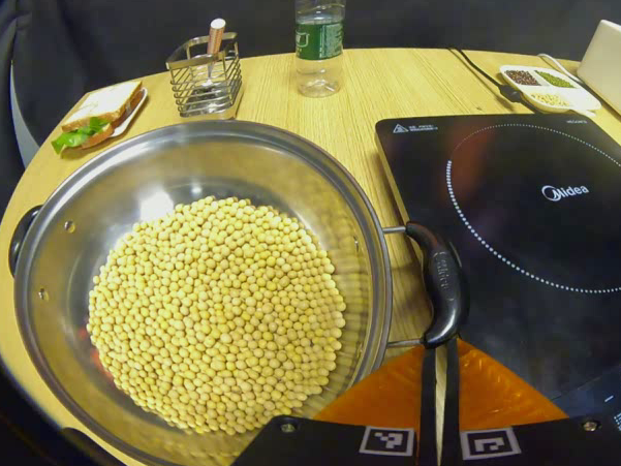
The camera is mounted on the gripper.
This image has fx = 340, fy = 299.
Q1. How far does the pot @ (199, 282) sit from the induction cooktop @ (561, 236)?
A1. 0.262 m

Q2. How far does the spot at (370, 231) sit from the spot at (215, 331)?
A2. 0.133 m

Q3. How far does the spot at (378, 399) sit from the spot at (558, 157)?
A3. 0.270 m

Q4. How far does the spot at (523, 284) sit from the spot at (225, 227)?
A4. 0.218 m

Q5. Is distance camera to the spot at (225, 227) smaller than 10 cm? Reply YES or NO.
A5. NO

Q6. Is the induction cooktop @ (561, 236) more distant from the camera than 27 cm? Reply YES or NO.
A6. NO

